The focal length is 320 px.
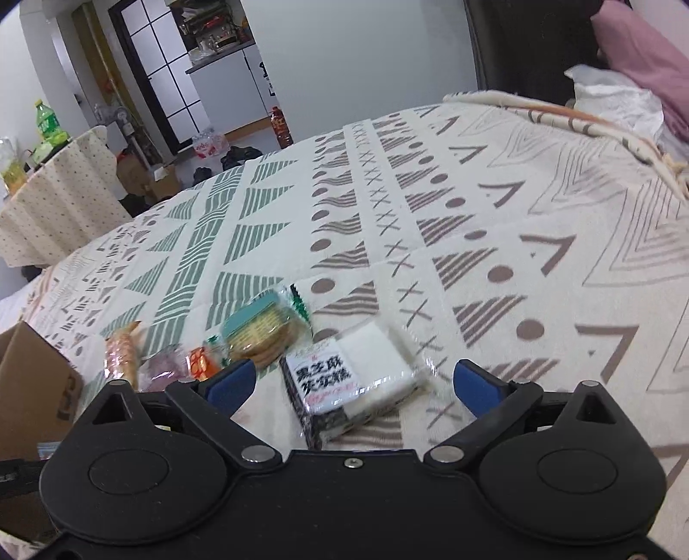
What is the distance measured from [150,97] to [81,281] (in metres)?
3.009

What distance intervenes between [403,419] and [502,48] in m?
0.520

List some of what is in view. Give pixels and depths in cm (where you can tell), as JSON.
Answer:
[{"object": "patterned cloth", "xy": [474, 216], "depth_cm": 23.6}, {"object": "clothed table", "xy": [56, 198]}, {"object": "cookie pack", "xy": [263, 328], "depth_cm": 20.0}, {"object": "black-and-white sesame cake packet", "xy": [353, 379], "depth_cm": 15.0}]

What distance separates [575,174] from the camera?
20.6 centimetres

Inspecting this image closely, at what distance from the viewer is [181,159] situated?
250.8 cm

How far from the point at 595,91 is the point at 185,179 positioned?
2359 mm

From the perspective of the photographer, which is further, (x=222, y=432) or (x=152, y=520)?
(x=222, y=432)

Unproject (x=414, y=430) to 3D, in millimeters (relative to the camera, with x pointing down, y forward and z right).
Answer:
(72, 143, 30)

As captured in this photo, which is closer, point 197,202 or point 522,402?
point 522,402

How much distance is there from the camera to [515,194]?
0.236 meters

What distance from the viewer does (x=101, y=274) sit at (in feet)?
1.370

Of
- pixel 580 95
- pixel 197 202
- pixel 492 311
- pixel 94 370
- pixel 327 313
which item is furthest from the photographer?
pixel 197 202

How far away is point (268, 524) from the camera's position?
3.8 cm

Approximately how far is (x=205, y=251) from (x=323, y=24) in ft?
4.094

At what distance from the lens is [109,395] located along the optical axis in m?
0.066

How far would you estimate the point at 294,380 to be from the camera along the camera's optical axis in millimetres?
154

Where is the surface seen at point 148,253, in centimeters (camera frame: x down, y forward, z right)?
(-4.2, 39.0, -29.2)

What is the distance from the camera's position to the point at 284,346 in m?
0.202
